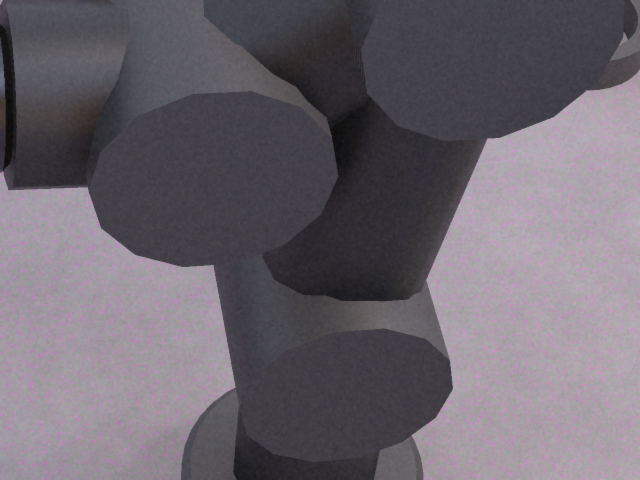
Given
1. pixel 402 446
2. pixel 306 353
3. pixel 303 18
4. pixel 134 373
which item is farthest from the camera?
pixel 134 373

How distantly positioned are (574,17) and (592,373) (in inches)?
14.94

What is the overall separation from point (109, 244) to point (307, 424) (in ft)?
0.891

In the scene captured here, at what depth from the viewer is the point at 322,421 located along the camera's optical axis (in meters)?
0.665

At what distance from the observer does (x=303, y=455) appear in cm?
68.1

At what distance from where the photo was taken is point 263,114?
550mm

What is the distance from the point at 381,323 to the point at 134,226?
4.28 inches

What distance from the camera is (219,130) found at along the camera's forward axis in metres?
0.551

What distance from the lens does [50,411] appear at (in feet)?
2.695

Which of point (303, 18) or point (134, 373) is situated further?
point (134, 373)

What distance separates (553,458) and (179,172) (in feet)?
1.123

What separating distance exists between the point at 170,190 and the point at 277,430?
139mm

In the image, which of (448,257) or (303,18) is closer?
(303,18)

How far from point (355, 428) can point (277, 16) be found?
0.652 ft

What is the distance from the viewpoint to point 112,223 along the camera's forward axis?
576 millimetres

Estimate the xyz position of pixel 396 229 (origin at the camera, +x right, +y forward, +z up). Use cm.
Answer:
(2.8, 60.7, 0.4)

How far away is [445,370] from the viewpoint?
654mm

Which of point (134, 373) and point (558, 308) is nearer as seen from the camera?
point (134, 373)

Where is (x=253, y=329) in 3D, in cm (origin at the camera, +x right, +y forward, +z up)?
(-2.6, 64.6, -3.5)

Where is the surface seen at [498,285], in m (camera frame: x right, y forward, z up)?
(0.099, 0.906, -0.025)

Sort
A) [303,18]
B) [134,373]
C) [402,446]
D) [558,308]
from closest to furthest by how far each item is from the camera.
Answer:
1. [303,18]
2. [402,446]
3. [134,373]
4. [558,308]

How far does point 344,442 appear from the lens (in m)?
0.679

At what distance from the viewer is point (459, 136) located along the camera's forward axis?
1.821ft
